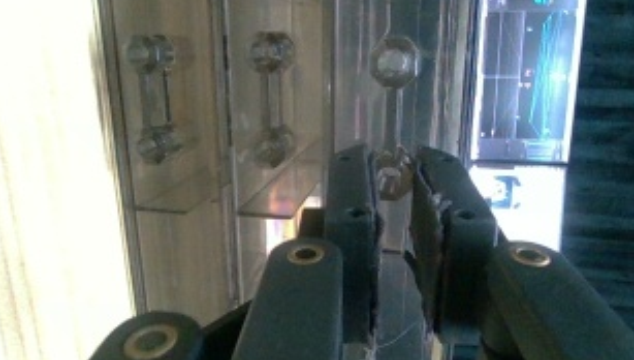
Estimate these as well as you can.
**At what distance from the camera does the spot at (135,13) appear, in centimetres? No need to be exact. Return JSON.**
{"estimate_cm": 13}

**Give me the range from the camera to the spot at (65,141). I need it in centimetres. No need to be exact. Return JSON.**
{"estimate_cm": 12}

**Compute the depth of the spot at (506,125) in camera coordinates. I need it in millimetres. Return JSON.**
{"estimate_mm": 1881}

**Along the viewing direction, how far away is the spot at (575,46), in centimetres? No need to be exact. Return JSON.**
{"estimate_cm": 182}

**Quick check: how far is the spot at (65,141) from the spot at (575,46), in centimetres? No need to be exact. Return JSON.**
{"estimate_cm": 214}

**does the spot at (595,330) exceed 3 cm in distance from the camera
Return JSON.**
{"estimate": true}

